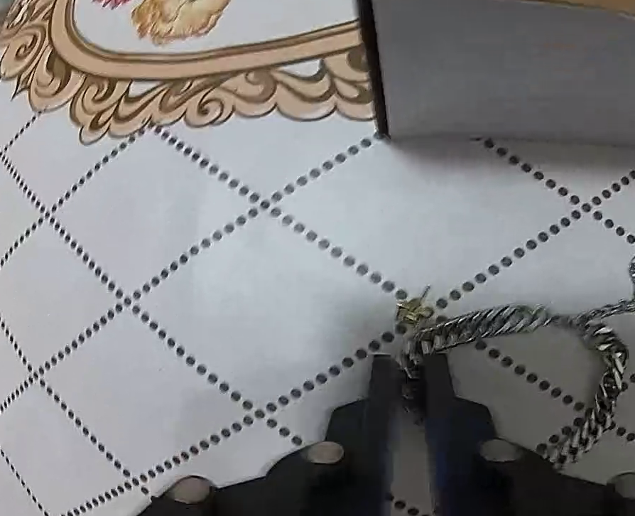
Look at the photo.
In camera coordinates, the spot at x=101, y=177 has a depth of 162 mm.
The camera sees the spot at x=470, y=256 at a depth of 128 mm.
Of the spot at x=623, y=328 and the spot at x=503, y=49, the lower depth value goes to the spot at x=503, y=49.
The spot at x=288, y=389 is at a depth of 134 mm.
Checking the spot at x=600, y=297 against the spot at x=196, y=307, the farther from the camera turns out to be the spot at x=196, y=307.
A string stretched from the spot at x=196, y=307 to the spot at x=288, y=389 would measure 41 mm.
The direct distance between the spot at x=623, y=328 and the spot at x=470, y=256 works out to 57 mm.
